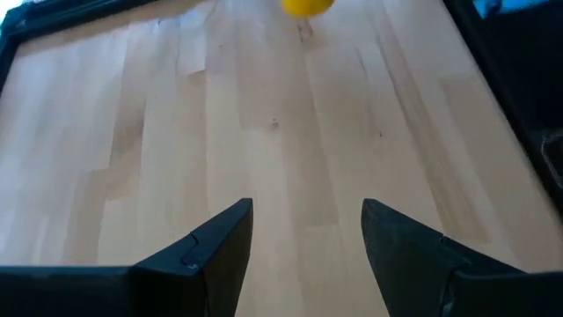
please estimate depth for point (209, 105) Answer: 15.3 inches
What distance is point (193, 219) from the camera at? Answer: 12.9 inches
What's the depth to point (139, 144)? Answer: 15.3 inches
